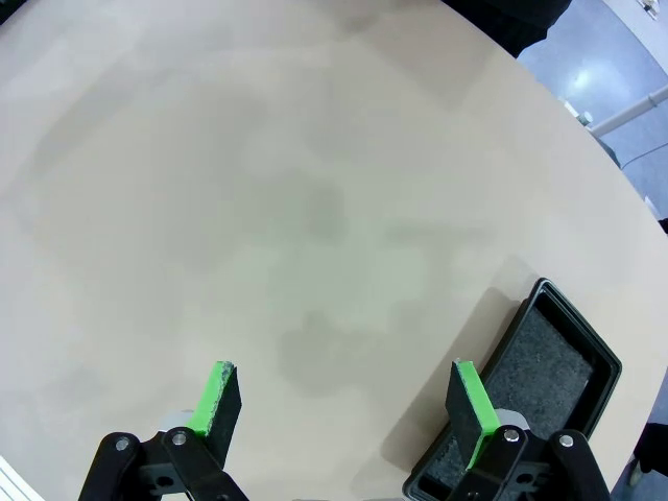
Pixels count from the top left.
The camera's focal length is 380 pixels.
Q: Give me the depth of the spot at pixel (535, 305). Give it in centimetres. Just the number.
A: 27.9
Q: Tell me how far it is between the shallow black tray seen at (548, 365) and the spot at pixel (285, 444). Give it in centimetres. Just the number.
A: 22.5
Q: Distance of the shallow black tray seen at (548, 365) from the lens in centimetres? Just the number.
A: 27.8
